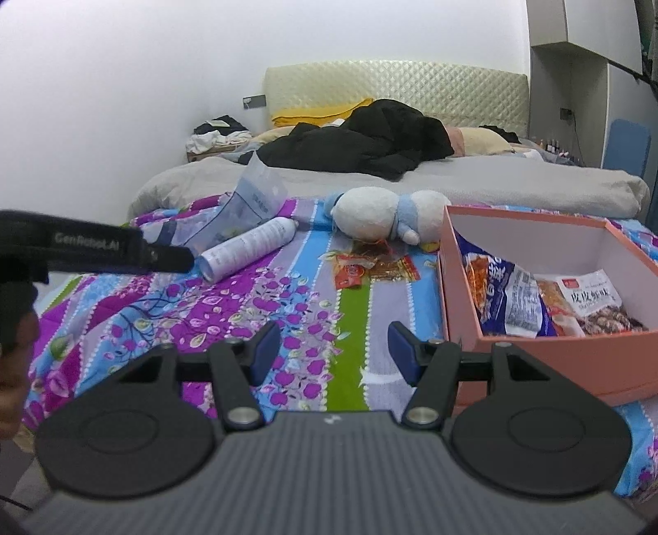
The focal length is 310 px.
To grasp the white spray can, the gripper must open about 56mm.
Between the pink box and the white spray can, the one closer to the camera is the pink box.
